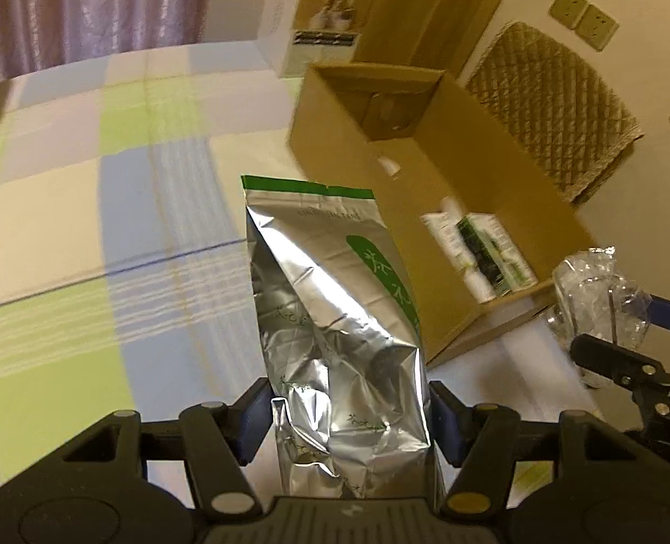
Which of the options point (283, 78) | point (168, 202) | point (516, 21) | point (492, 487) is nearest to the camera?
point (492, 487)

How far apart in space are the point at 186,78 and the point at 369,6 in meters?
0.316

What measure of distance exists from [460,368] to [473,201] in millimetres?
249

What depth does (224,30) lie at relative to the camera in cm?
113.6

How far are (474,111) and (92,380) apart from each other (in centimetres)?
53.4

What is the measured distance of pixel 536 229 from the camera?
44.7cm

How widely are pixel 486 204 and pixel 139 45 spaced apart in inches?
58.15

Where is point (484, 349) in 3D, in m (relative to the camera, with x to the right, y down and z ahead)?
(0.163, 0.085, 0.415)

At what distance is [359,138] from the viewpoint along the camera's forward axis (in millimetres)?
360

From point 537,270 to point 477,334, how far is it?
18.3 cm

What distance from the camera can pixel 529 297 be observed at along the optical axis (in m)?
0.318

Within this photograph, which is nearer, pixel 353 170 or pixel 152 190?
pixel 353 170

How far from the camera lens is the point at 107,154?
0.434 metres

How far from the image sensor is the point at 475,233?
456mm

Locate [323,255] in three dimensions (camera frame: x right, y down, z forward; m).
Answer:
(-0.004, -0.006, 0.145)

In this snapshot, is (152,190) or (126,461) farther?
(152,190)

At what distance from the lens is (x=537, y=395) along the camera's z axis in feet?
1.306

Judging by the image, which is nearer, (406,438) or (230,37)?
(406,438)

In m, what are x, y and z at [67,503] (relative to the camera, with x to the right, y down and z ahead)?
(-0.047, 0.039, 0.049)

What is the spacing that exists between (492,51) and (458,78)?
0.635ft

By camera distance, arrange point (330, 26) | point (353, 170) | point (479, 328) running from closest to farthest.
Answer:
point (479, 328), point (353, 170), point (330, 26)

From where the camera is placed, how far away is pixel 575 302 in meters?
0.193

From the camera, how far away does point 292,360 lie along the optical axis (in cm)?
13.6
